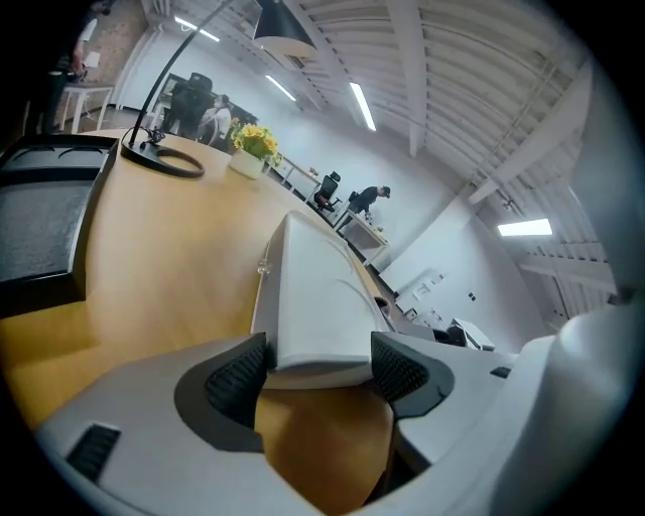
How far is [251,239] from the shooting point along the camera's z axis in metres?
0.257

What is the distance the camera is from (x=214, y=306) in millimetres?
133

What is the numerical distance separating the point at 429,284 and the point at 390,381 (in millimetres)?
3607

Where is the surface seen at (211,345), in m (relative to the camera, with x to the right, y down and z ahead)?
(-0.065, 0.052, 0.070)

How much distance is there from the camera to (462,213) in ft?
8.193

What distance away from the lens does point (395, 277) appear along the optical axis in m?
3.294

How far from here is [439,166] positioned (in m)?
2.623

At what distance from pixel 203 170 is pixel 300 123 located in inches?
217.17

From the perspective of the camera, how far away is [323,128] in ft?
12.217

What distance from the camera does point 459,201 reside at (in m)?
2.481

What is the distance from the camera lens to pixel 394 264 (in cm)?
328.3

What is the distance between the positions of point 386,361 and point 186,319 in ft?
0.546

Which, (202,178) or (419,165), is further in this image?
(419,165)

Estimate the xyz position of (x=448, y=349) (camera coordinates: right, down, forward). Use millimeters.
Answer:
(71, 52, 63)

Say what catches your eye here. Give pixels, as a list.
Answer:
- tray (40, 222)

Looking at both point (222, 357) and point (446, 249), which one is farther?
point (446, 249)

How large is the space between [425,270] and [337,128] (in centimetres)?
438.8

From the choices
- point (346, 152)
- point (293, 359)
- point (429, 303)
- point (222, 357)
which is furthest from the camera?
point (346, 152)
